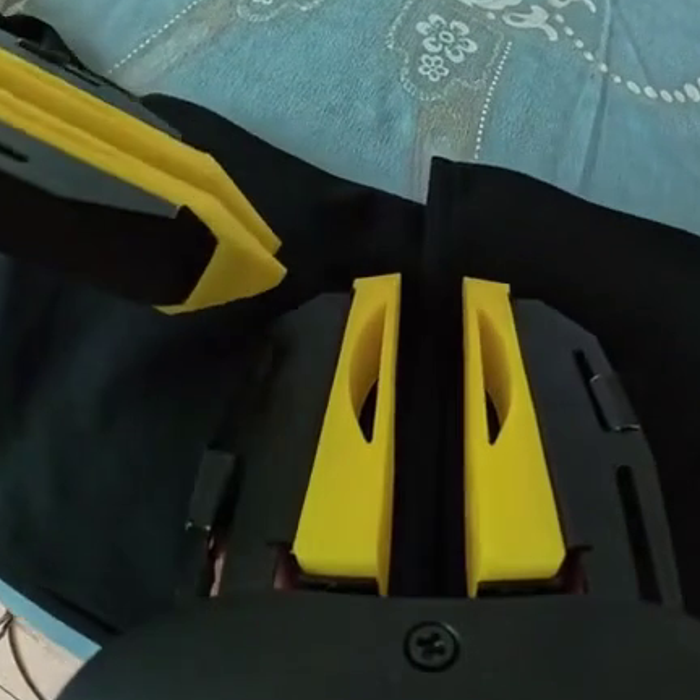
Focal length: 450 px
### Is the point at 255,110 in excess of 22 inches from the lens?
Nope.

### What is the Euclidean distance between the point at 509,25 and the point at 397,110?
4.8 inches.

### Please tell me the depth of the point at 368,94 as seen from the camera.
9.7 inches.

### Tell me how far into the scene the point at 397,110 sits, measured from the camera.
9.7 inches.

